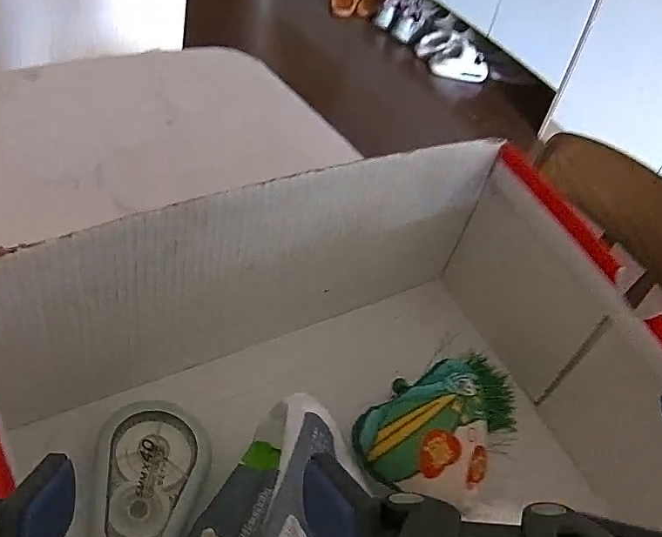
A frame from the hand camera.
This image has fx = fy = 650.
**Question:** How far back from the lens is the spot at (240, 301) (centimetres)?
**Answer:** 30.3 cm

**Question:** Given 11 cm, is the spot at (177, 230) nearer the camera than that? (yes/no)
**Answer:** no

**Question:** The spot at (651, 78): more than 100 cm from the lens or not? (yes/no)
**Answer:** yes

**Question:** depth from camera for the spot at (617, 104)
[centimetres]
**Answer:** 178.8 cm

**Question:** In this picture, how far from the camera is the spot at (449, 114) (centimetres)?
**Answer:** 207.4 cm

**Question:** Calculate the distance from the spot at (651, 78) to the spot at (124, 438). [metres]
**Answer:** 1.838 m

